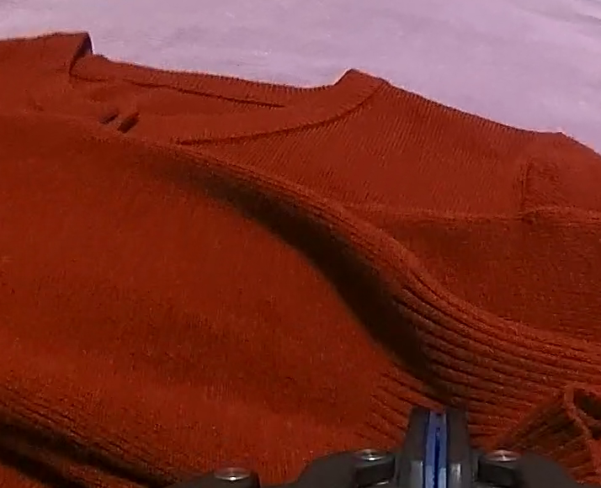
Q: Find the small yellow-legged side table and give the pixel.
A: not in the image
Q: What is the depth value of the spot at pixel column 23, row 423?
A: 13.3 centimetres
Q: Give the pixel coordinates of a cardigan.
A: column 136, row 258
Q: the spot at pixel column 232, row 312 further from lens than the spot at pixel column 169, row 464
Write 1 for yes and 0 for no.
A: 1
